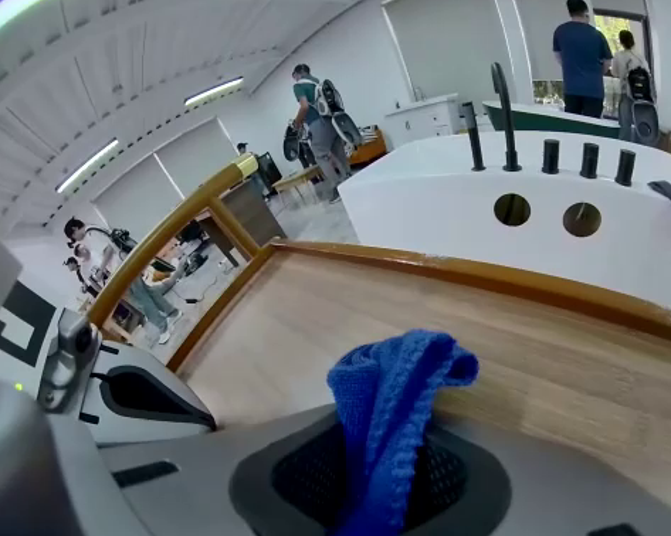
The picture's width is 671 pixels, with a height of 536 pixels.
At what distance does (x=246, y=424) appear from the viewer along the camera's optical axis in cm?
13.9

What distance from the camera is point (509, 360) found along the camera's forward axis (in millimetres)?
83

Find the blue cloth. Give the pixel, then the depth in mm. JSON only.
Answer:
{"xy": [389, 393], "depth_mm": 69}

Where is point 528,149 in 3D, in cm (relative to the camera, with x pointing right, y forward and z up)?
(63.2, 53.1, 44.3)

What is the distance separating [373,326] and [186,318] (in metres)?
2.846

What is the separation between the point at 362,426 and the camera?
0.070 metres

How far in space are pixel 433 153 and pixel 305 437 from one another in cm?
104.8

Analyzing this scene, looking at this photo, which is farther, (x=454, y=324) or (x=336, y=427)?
(x=454, y=324)

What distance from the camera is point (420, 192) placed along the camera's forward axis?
688 mm

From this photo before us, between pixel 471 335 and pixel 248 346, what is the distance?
199 millimetres

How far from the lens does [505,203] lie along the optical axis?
19.93 inches

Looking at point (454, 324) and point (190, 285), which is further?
point (190, 285)

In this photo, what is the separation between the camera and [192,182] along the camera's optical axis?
440.1 centimetres

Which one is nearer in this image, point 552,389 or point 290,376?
point 552,389

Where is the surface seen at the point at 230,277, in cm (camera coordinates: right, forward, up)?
(-124.7, 251.5, -8.5)

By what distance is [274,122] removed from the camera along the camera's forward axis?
4.802 metres

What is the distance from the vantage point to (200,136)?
167.62 inches

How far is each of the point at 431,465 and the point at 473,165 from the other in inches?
30.44
